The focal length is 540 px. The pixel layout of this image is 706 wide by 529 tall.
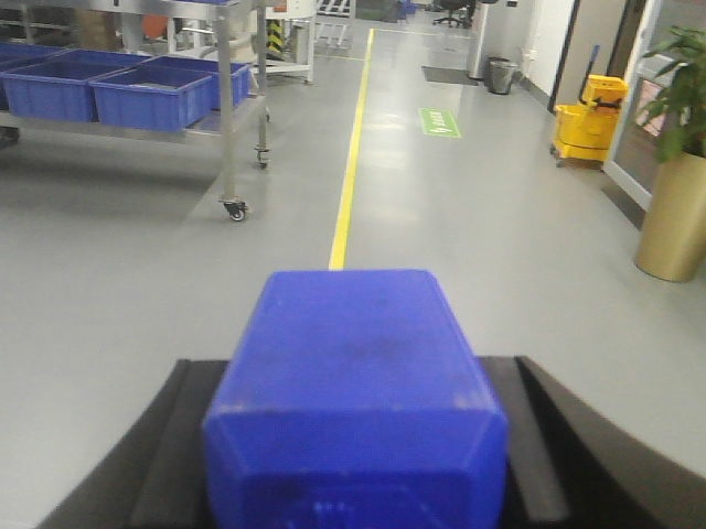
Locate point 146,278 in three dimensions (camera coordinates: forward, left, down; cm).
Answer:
(197.7, 70.3, 10.7)

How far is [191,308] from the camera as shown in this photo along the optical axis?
183.8cm

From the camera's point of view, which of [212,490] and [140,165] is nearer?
[212,490]

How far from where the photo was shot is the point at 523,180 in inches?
124.22

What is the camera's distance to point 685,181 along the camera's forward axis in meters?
2.145

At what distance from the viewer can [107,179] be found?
2.709 m

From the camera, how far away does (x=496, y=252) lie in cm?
236.4

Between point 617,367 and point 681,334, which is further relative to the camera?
point 681,334

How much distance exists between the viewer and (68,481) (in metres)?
1.249

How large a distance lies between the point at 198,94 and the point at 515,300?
1461 mm

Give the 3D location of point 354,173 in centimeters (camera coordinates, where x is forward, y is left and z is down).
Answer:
(304.2, -1.0, -38.8)

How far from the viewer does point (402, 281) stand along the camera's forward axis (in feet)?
0.374

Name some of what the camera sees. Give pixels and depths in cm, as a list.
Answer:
- gold planter (673,215): 219.9 cm

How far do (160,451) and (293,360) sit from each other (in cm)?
2.3

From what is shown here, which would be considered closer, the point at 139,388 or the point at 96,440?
the point at 96,440

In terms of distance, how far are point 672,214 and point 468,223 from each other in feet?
2.570

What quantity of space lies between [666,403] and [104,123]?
2.094m

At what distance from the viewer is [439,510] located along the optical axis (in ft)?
0.230
